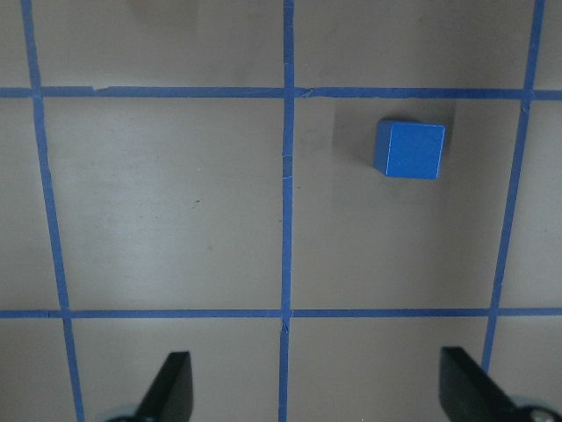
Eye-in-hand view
[request] Would you say point (306, 374) sits under 24 cm away from the camera? (yes/no)
[reply] No
[request] Would you say point (147, 271) sits under 20 cm away from the camera? (yes/no)
[reply] No
[request] Would you say point (10, 403) sits under 20 cm away from the camera? (yes/no)
[reply] No
[request] Would you say point (190, 119) sits under 29 cm away from the camera? (yes/no)
[reply] No
[request] Would you say point (299, 247) sits under 100 cm away from the camera? (yes/no)
[reply] Yes
[request] Would you say point (258, 261) sits under 28 cm away from the camera? (yes/no)
[reply] No
[request] Please determine how far apart point (315, 96) and point (190, 119) are. Report lengths in centimeters.
[reply] The estimated distance from point (190, 119) to point (315, 96) is 13 cm.
